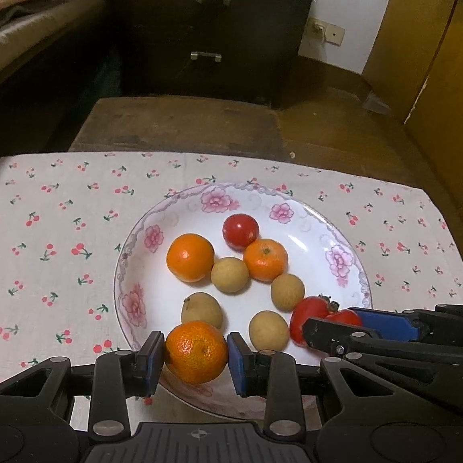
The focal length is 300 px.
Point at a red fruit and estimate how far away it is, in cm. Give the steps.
Location: (240, 230)
Edge pixels: (226, 241), (253, 218)
Size in pixels = √((253 − 226)² + (241 − 218)²) = 35 px
True size ≈ 2.8 cm
Distance from the camera = focal length × true size / size in pixels = 300 × 2.8 / 35 = 24.0 cm
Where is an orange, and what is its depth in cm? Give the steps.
Location: (195, 354)
Edge pixels: (195, 321), (195, 384)
Size in pixels = 384 − 321 = 63 px
True size ≈ 3.2 cm
Distance from the camera = focal length × true size / size in pixels = 300 × 3.2 / 63 = 15.2 cm
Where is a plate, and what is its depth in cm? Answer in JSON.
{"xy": [149, 297], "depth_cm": 20.8}
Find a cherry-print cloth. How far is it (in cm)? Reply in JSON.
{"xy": [15, 289], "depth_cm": 21.1}
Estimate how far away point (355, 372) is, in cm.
8.4
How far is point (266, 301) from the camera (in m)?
0.224
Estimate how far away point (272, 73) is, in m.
0.791
